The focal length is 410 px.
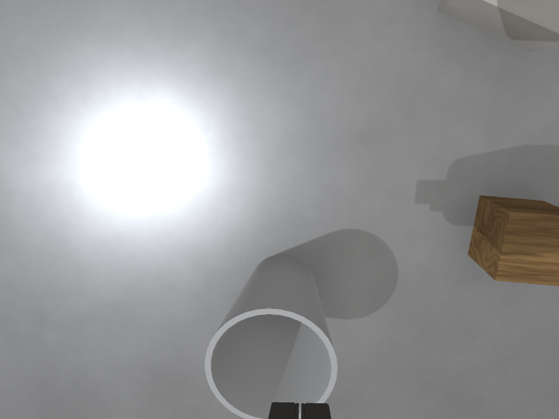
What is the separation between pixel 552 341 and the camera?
297mm

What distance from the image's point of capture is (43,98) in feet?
0.91

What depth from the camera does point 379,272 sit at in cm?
29.2

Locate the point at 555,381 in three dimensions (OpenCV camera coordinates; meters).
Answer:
(0.215, 0.134, 0.305)

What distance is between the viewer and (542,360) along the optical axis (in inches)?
11.86

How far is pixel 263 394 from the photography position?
0.742 feet

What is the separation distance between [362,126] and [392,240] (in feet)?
0.27

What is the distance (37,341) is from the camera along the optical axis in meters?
0.33

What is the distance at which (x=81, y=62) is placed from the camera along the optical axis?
27.0 cm

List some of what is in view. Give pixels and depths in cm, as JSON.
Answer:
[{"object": "cup", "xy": [272, 343], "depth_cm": 26.7}, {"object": "block", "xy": [525, 240], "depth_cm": 23.4}]

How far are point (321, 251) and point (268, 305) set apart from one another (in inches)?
3.97

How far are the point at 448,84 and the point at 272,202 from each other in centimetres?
14.0

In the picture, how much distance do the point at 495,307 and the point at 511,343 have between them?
0.03 metres

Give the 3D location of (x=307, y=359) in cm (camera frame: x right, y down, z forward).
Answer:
(1.7, 8.9, 24.1)

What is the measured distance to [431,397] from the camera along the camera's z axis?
12.42 inches
